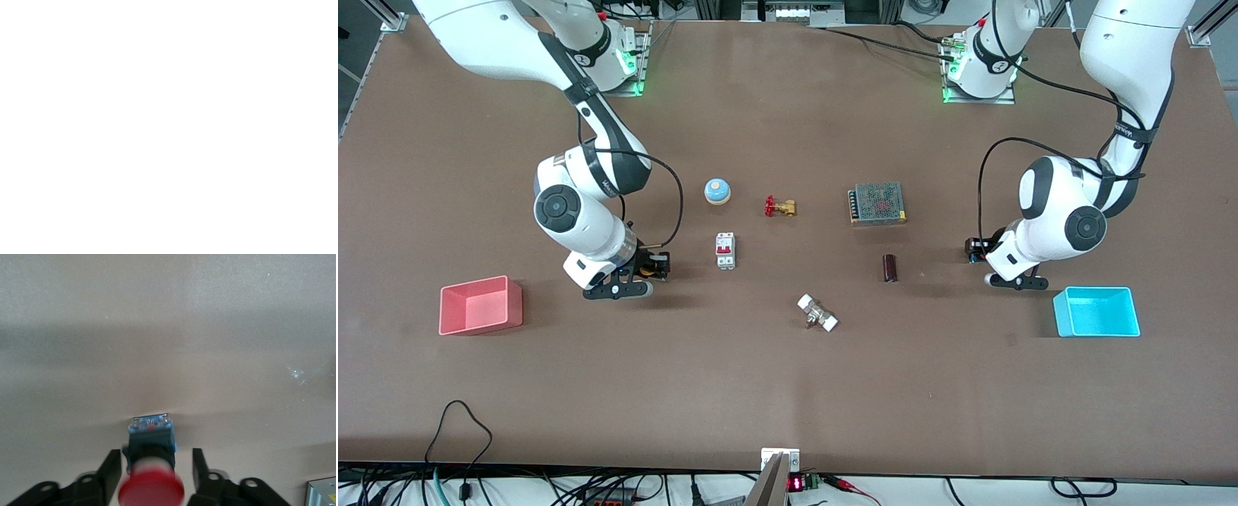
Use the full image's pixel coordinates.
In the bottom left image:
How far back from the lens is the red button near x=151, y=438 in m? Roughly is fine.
0.15
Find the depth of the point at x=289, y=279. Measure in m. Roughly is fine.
0.15
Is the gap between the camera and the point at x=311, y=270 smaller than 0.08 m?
No.
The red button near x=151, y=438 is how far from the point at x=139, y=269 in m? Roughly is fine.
0.12
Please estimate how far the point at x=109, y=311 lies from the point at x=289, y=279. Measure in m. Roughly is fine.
0.14
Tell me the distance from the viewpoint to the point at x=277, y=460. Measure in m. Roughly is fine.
0.22
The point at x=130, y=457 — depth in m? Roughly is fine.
0.15
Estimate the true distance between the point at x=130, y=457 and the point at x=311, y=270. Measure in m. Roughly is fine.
0.20
